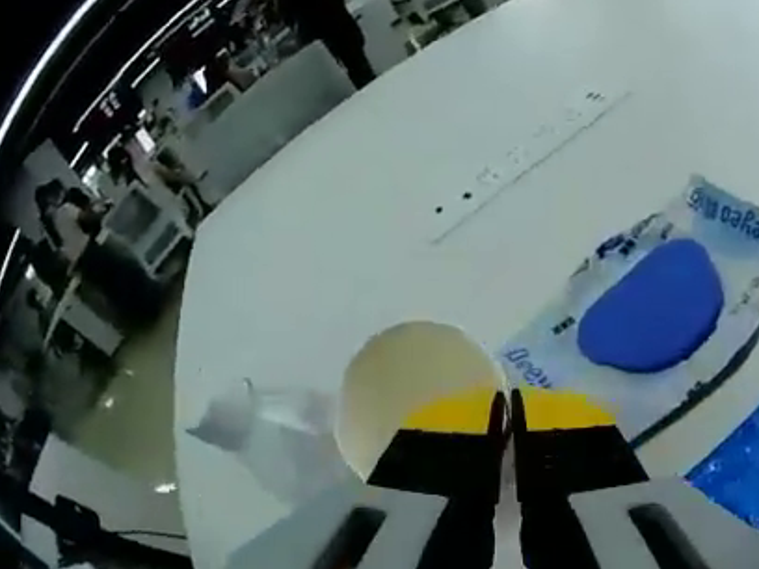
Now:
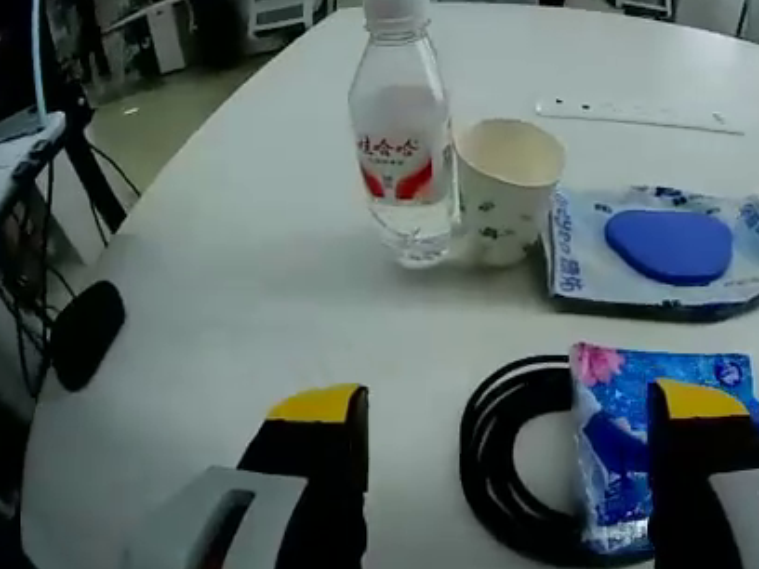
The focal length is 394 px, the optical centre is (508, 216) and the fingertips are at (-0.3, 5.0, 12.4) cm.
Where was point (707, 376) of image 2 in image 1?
out of view
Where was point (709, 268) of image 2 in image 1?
[708, 309]
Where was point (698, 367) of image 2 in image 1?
out of view
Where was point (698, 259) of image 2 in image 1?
[691, 306]
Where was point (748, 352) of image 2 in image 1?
out of view
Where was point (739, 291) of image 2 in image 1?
[751, 310]
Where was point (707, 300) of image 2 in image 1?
[730, 353]
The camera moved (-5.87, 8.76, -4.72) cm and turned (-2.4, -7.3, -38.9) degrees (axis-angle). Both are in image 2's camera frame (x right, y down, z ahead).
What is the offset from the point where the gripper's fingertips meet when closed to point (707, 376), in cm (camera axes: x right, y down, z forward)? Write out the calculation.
Match in image 1: out of view, so can't triangulate
Estimated depth ≈ 19.5 cm
Right of the camera ≈ 11.6 cm
Down from the camera ≈ 9.4 cm
Offset = (right, down, depth) - fingertips = (11.6, 9.4, 19.5) - (-0.3, 5.0, 12.4) = (11.9, 4.4, 7.1) cm
Between the fingers? no
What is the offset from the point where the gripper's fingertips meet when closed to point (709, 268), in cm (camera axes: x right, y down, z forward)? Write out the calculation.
Match in image 1: (708, 309)
Lens distortion: too large to triangulate
Estimated depth ≈ 25.6 cm
Right of the camera ≈ 14.5 cm
Down from the camera ≈ 3.8 cm
Offset = (right, down, depth) - fingertips = (14.5, 3.8, 25.6) - (-0.3, 5.0, 12.4) = (14.8, -1.2, 13.2) cm
Between the fingers? no
